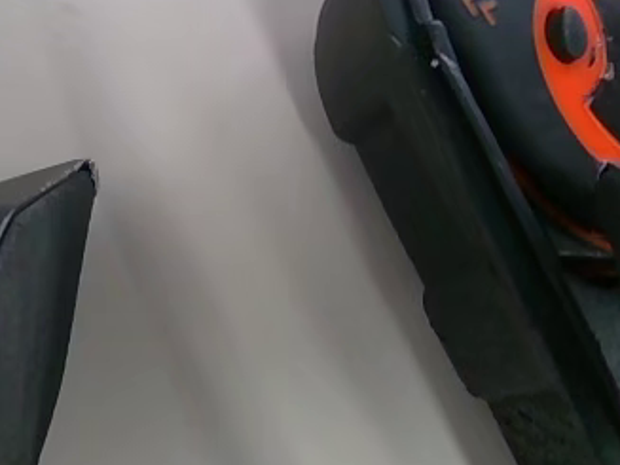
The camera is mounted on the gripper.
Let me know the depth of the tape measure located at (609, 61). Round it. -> About 12 cm.
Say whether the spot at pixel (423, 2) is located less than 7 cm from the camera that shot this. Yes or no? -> no
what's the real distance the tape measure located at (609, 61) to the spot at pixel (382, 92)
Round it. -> About 4 cm, straight-line.
